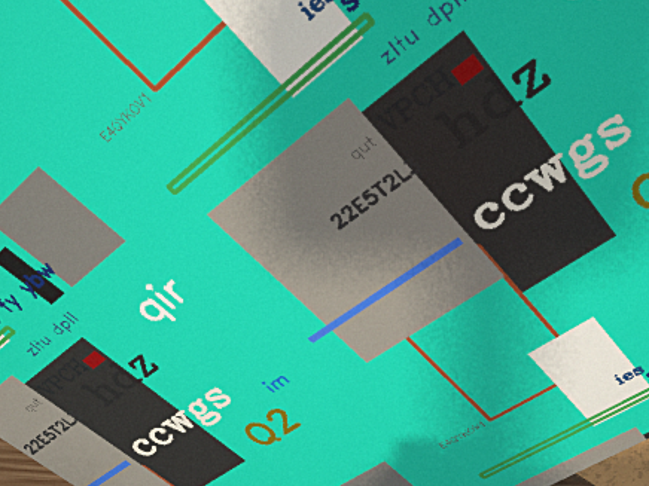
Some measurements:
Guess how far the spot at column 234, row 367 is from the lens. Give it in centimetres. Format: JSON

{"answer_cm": 12.8}

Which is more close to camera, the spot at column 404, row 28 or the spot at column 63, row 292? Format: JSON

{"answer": "spot at column 404, row 28"}

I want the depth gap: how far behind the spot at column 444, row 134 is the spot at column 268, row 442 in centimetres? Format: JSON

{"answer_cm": 3.5}

